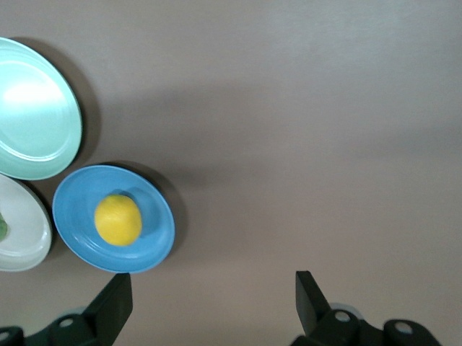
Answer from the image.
- Hey, how wide's the round matte mid-blue plate at (82,190)? No need to be exact. Tell me briefly.
- 0.20 m, roughly.
- Please compute the straight-line distance between the lemon at (118,215) and the round matte mid-blue plate at (82,190). No need to be exact. Tell me briefly.
- roughly 0.09 m
